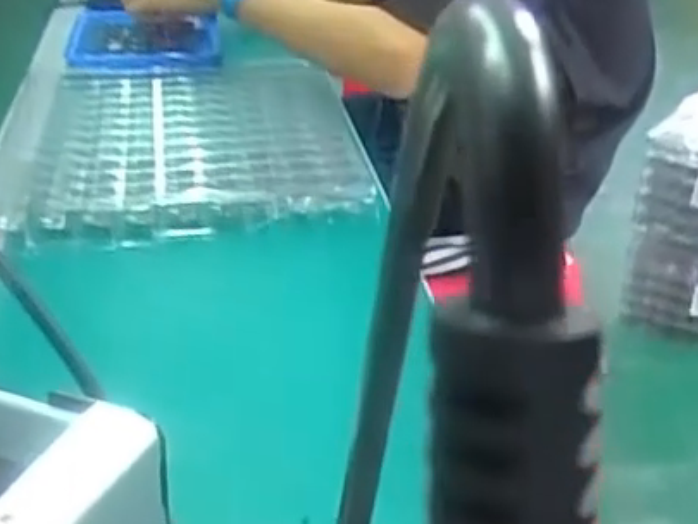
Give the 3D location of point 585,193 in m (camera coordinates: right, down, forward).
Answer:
(0.289, -0.083, 1.207)

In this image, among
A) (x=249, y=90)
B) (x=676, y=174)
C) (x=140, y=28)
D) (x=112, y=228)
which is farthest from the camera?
(x=676, y=174)

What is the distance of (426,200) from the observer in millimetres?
1113

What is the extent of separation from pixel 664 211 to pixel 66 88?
1.32 metres

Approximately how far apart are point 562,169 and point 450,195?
5.85 inches

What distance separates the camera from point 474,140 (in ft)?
3.60

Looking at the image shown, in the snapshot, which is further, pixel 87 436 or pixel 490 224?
pixel 490 224

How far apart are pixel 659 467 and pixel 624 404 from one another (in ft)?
0.57

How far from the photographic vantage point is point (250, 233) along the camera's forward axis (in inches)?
29.42

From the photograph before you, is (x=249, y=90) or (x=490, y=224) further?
(x=490, y=224)

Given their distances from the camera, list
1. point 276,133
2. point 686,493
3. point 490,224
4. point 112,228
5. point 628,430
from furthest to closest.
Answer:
point 628,430 > point 686,493 > point 490,224 > point 276,133 > point 112,228

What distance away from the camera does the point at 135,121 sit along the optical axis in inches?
37.60

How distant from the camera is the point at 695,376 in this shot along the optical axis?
191.1cm

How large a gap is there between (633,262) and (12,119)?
58.42 inches

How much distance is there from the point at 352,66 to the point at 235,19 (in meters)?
0.17

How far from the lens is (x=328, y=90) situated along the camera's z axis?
1.03 m

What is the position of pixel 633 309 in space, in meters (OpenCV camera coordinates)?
(0.606, 0.101, 2.105)

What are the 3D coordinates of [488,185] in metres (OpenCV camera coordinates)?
(0.159, -0.087, 1.121)

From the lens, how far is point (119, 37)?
1266 mm

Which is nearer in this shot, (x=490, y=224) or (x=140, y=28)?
(x=490, y=224)

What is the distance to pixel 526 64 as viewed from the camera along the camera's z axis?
106.4 cm

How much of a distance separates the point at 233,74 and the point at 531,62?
0.32 metres

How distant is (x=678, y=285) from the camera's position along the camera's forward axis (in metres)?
2.03
